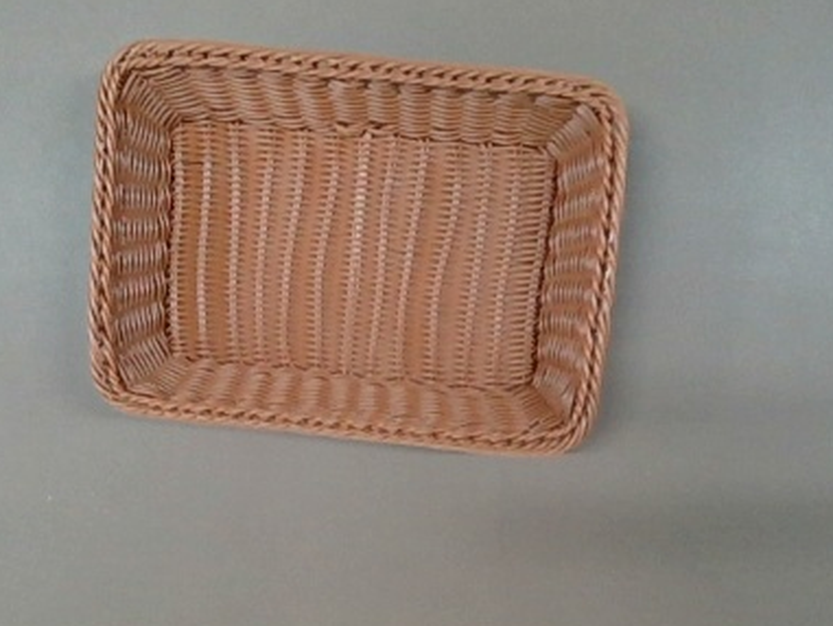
### Could you tell me the width of the brown wicker basket?
(a) 124 mm
(b) 964 mm
(c) 487 mm
(d) 246 mm
(d)

### What's the depth to the brown wicker basket?
(a) 324 mm
(b) 116 mm
(c) 193 mm
(d) 541 mm
(d)

### how long is the thing, the brown wicker basket
(a) 175 mm
(b) 346 mm
(b)

